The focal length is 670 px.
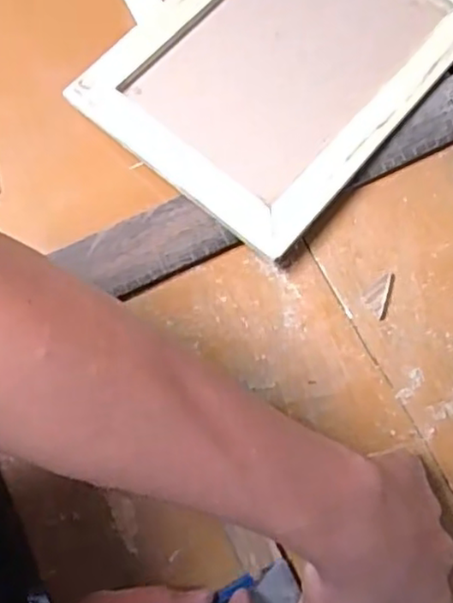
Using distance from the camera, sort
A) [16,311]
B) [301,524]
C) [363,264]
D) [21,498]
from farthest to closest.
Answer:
[363,264], [21,498], [301,524], [16,311]

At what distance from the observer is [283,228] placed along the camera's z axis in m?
0.465

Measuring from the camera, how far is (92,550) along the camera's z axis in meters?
0.449

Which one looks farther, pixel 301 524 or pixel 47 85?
pixel 47 85

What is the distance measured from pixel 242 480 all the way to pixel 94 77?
1.106 feet

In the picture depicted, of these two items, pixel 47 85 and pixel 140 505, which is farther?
pixel 47 85

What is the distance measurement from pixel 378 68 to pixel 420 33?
4.9 centimetres

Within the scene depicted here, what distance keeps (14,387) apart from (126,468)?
0.059m

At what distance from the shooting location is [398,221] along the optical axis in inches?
19.54

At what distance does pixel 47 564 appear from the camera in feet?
1.469

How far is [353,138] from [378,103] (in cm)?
3.7

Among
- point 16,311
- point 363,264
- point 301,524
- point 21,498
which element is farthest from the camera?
point 363,264

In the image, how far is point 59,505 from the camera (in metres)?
0.445

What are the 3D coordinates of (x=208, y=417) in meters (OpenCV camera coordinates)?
(-0.007, 0.044, 0.274)

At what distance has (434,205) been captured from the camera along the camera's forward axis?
0.501m

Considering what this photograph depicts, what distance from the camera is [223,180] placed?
476 millimetres

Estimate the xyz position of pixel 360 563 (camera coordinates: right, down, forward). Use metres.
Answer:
(0.062, 0.117, 0.328)

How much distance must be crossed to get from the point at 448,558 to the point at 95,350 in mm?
249

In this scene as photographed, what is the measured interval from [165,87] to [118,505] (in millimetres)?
298

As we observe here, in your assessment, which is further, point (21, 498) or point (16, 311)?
point (21, 498)

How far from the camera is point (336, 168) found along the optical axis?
47.4 cm

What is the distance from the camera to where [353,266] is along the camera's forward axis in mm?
491

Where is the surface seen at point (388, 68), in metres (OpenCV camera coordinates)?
(0.127, -0.183, 0.505)
